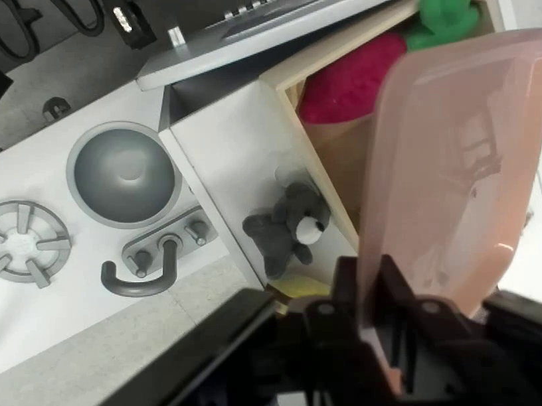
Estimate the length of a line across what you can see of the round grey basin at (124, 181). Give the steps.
Physical size ~ 15.8 cm
Edge pixels: (93, 128), (149, 224)
Size in pixels = sqrt((149 - 93)**2 + (224 - 128)**2) = 111 px
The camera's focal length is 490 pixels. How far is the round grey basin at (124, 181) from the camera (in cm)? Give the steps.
Depth = focal length * physical size / size in pixels = 490 * 15.8 / 111 = 69.7 cm
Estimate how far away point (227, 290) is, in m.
1.322
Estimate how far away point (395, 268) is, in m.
0.158
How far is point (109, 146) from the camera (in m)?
0.705
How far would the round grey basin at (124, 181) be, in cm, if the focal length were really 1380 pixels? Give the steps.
Depth = focal length * physical size / size in pixels = 1380 * 15.8 / 111 = 196.4 cm
